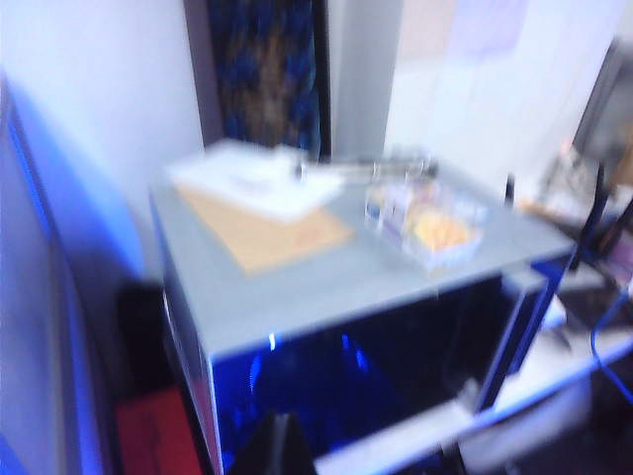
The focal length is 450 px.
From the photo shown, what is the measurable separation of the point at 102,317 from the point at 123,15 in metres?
0.624

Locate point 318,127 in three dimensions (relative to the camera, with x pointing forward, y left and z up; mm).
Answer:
(842, 11, 209)

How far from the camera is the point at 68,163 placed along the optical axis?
0.805 metres

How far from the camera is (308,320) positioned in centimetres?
41.0

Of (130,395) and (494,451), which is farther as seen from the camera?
(130,395)

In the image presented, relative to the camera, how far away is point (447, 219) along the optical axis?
1.614 ft

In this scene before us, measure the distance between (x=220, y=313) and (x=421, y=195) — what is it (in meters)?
0.242

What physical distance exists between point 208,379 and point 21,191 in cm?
43.9

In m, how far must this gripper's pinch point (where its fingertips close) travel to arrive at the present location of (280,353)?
0.320

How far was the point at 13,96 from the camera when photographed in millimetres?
711

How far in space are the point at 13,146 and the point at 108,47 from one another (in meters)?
0.223

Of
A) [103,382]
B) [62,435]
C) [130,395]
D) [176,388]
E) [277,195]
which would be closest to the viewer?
[62,435]

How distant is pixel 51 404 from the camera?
453 millimetres

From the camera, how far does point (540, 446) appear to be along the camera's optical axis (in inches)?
34.00

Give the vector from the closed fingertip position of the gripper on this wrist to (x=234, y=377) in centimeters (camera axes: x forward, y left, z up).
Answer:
(30.0, 7.0, -8.4)

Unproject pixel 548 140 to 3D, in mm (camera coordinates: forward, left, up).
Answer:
(1110, -550, 242)

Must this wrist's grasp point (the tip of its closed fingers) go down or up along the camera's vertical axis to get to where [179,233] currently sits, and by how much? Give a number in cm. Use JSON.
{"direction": "up", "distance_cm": 4.4}

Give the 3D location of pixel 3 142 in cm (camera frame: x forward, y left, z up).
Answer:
(57.4, 41.1, 12.2)

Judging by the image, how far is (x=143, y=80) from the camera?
2.596ft

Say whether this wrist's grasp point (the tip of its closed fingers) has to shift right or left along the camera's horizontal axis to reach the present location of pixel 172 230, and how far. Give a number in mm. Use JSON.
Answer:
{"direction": "left", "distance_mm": 164}

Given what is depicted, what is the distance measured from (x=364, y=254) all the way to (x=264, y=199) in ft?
0.526

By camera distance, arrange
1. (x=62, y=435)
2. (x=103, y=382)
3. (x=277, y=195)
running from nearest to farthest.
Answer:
(x=62, y=435) < (x=277, y=195) < (x=103, y=382)

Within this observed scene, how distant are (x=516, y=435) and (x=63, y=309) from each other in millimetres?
833

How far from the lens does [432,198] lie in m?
0.492

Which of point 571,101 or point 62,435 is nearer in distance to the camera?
point 62,435

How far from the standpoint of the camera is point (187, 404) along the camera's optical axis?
2.367 feet

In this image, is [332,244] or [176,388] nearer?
[332,244]
